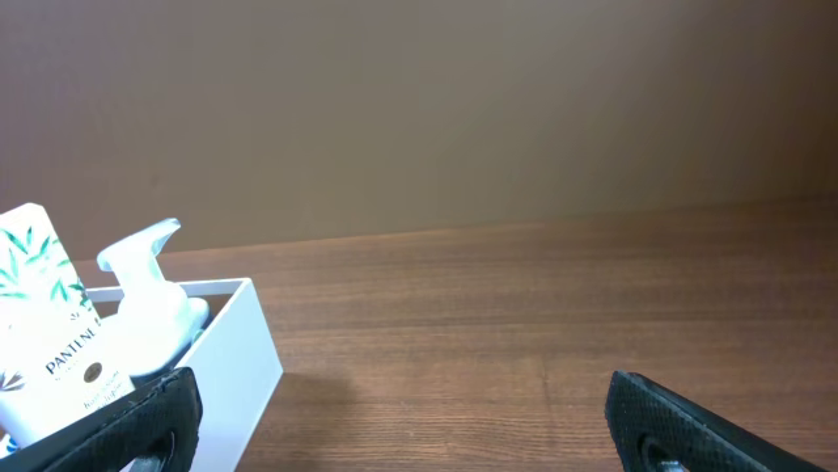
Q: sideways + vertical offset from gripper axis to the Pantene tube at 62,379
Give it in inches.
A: 6.9 inches left; 3.2 inches down
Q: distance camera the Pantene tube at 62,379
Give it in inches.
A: approximately 8.2 inches
